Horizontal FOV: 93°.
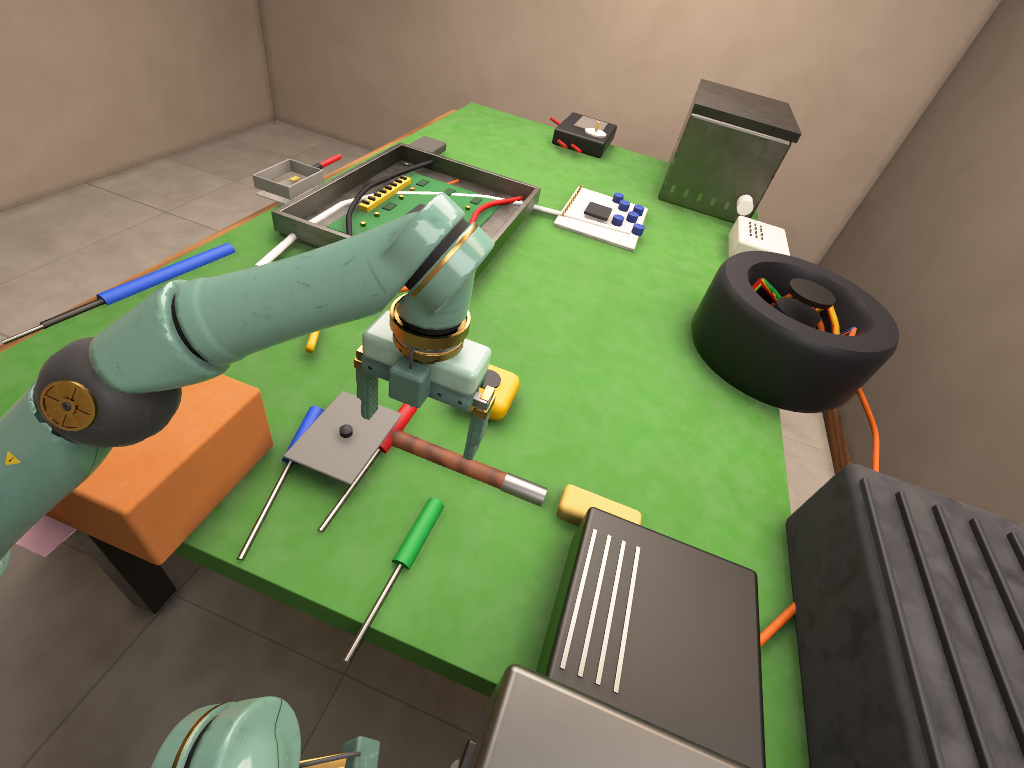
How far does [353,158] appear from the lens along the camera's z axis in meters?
3.424

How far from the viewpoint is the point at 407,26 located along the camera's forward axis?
9.815 feet

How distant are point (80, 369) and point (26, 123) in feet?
9.738

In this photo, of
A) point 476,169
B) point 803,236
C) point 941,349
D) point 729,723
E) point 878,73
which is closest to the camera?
point 729,723

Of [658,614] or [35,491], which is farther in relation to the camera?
[658,614]

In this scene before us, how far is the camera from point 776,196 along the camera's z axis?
114.87 inches

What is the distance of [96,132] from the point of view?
100.68 inches

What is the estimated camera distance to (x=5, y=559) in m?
0.465

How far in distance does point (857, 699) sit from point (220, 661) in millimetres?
1319

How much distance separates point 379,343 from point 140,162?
11.100ft

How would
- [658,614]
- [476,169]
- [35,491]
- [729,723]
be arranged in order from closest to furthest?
[35,491] < [729,723] < [658,614] < [476,169]

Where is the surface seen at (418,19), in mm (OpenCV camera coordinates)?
(-564, -2200, 2949)

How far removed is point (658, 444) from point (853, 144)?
272.2 cm

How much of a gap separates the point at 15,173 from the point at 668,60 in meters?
3.307

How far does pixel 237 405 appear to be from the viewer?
25.95 inches

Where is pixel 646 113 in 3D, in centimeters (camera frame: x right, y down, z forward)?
(79.0, -158.9, 286.9)

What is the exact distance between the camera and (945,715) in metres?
0.485

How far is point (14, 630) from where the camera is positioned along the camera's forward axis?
1.167 m

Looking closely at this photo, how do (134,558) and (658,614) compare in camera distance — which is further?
(134,558)

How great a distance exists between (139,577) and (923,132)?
357.7cm

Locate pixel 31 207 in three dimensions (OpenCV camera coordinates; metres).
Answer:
(-2.319, -0.852, 2.358)

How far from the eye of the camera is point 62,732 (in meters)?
1.055

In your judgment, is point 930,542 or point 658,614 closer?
point 658,614
